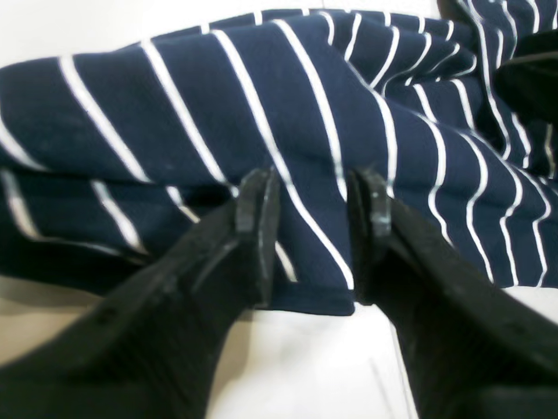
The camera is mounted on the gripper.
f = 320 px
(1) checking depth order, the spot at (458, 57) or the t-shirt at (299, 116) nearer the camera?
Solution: The t-shirt at (299, 116) is closer to the camera.
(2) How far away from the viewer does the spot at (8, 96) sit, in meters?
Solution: 0.110 m from the camera.
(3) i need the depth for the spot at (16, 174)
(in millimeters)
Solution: That's 118 mm.
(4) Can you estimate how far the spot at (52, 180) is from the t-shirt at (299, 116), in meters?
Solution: roughly 0.092 m
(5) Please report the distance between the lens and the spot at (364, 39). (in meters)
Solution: Roughly 0.164 m.
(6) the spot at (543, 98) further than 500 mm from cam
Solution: No
